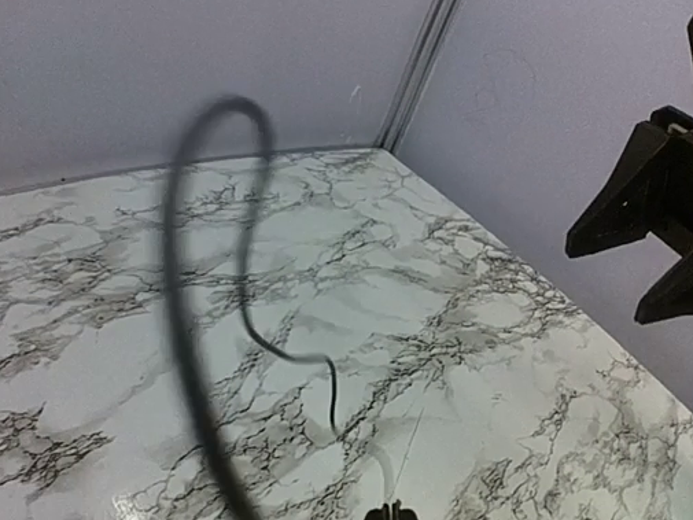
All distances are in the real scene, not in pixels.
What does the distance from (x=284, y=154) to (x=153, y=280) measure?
0.323 m

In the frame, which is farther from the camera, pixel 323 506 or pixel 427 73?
pixel 427 73

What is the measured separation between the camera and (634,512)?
32.1cm

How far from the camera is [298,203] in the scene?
557 mm

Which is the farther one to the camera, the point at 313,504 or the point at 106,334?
the point at 106,334

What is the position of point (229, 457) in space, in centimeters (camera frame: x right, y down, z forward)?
(-8.0, 13.1, 28.5)

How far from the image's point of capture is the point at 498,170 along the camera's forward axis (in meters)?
0.688

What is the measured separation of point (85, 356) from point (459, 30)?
2.284 ft

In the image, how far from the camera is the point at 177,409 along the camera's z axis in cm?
30.1

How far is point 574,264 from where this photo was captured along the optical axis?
619mm

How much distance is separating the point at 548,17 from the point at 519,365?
49.5cm

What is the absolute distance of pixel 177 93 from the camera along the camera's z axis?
521 mm

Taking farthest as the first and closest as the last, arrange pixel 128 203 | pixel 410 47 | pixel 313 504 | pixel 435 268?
1. pixel 410 47
2. pixel 435 268
3. pixel 128 203
4. pixel 313 504

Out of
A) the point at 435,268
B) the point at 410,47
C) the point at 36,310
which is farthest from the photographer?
the point at 410,47

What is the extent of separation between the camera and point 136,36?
0.439 m

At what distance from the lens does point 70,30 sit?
386 mm

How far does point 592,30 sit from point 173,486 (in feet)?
2.276

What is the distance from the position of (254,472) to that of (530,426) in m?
0.250

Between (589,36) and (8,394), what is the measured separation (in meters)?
0.749

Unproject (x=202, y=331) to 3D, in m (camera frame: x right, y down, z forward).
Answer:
(-0.118, 0.057, 0.363)

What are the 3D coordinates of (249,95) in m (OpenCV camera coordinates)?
(-0.133, -0.221, 0.590)

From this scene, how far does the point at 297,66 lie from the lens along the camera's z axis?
60.5 centimetres

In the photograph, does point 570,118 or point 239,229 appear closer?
point 239,229
